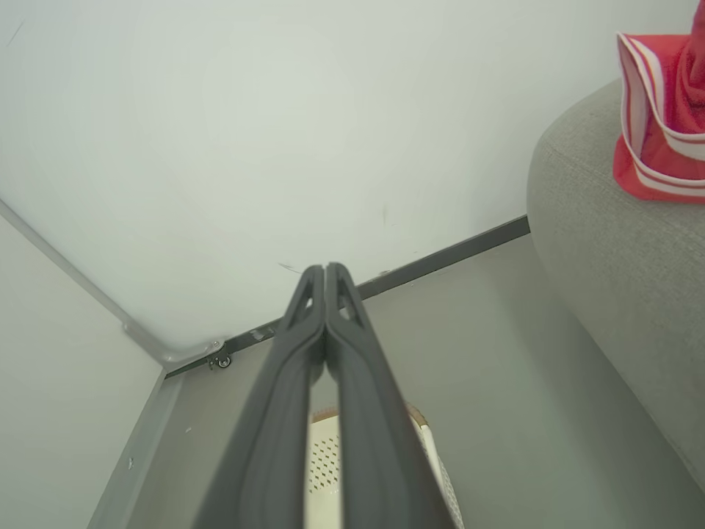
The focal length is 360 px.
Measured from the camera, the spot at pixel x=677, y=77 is 26.5cm away.
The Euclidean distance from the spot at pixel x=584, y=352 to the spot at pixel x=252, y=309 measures 77.1cm.
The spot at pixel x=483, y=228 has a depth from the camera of 88.6cm.
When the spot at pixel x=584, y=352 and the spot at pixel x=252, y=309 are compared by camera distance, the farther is the spot at pixel x=252, y=309.
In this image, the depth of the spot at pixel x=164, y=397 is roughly 101.0cm.
